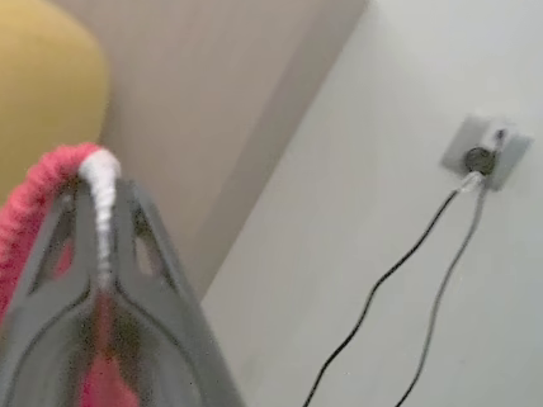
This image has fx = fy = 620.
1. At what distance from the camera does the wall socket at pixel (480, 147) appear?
100.9 centimeters
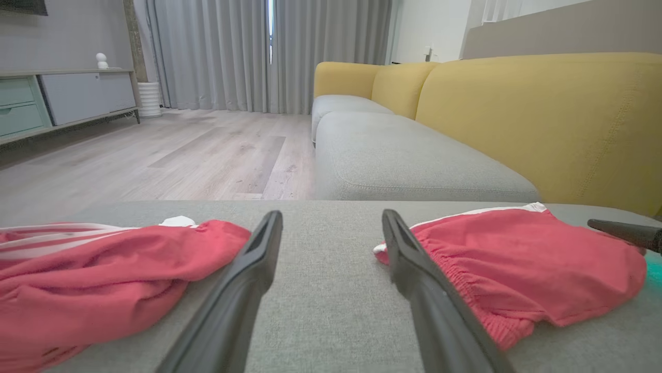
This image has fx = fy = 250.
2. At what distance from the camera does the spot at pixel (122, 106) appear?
218.4 centimeters
